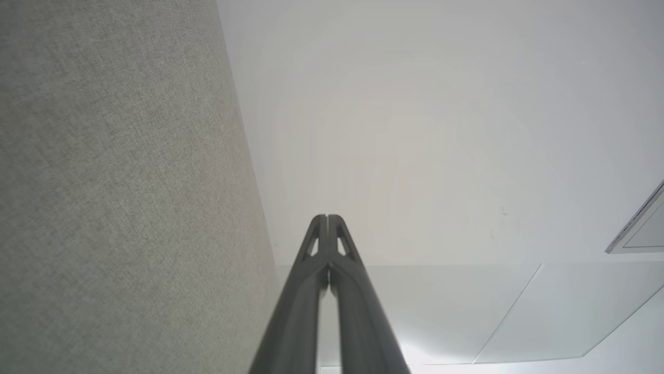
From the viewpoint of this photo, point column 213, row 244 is 298 mm away.
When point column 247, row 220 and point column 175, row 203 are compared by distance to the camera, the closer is point column 175, row 203.
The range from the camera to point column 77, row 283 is 136 mm.
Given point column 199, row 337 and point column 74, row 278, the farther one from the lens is point column 199, row 337.
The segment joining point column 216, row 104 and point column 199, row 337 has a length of 263 mm.
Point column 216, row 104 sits 319 mm from the camera.
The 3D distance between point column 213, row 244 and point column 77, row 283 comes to 163 mm.
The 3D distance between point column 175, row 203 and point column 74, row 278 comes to 95 mm.
